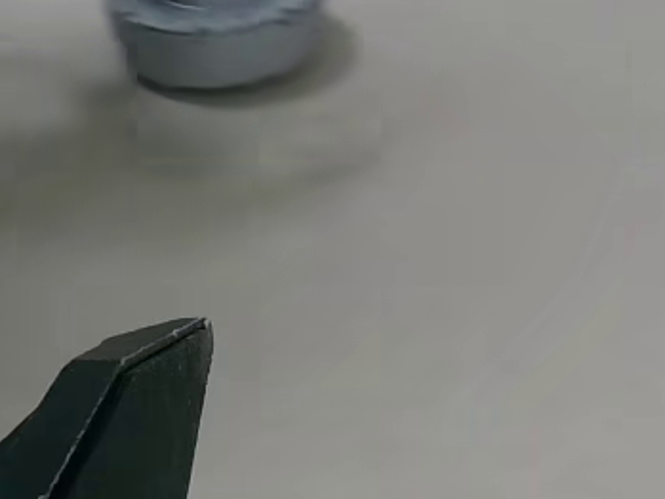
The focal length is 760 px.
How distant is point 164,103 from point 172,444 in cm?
21.6

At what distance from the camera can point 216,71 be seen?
11.18 inches

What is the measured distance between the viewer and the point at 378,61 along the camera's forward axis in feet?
0.98

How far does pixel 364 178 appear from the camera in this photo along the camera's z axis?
0.821 ft

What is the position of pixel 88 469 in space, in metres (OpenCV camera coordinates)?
(-0.021, 0.019, 0.067)

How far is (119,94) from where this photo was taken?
0.29 metres

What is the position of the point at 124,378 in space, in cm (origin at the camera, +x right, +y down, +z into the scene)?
(-2.1, 1.3, 7.7)

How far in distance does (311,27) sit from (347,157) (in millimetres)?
68

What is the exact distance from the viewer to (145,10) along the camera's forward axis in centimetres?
28.4

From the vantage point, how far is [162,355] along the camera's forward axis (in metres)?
0.09

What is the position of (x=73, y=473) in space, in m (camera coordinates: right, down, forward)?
(-0.022, 0.019, 0.066)

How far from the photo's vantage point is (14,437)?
0.07 m

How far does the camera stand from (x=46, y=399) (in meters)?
0.07

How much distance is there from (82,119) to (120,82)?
27 mm

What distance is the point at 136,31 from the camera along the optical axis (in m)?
0.28
